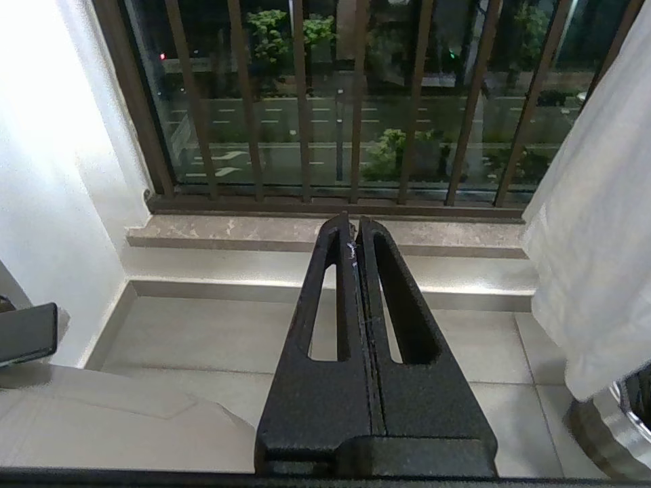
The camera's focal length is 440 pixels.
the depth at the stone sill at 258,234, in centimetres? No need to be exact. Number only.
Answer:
118
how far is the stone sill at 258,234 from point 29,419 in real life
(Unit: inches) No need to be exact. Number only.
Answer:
32
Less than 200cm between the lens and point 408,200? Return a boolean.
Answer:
True
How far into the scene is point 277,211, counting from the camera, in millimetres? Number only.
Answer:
1197
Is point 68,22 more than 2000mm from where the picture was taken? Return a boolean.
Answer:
False
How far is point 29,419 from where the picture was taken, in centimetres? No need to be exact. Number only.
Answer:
38
